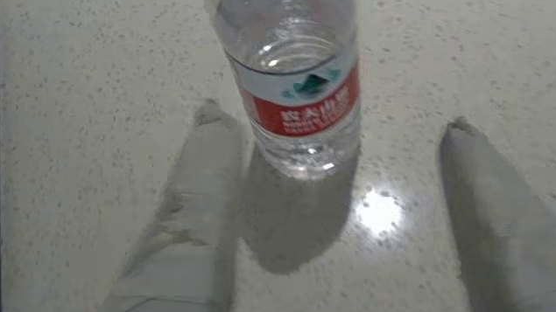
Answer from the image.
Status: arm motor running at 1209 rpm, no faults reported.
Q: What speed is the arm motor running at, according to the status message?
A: The arm motor is running at 1209 rpm.
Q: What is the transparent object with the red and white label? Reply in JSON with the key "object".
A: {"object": "water bottle"}
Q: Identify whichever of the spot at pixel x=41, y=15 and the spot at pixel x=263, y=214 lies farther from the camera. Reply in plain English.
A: In this photo, of the spot at pixel x=41, y=15 and the spot at pixel x=263, y=214, the more distant one is the spot at pixel x=41, y=15.
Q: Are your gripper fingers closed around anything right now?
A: No, they're open and empty.
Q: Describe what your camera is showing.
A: A clear plastic water bottle with a red and white label stands on a pale speckled surface, with two light-coloured gripper fingers reaching in from below.
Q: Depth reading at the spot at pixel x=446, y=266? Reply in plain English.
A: The distance between the lens and the spot at pixel x=446, y=266 is 0.314 metres.
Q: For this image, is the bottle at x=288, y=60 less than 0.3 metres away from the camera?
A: Yes
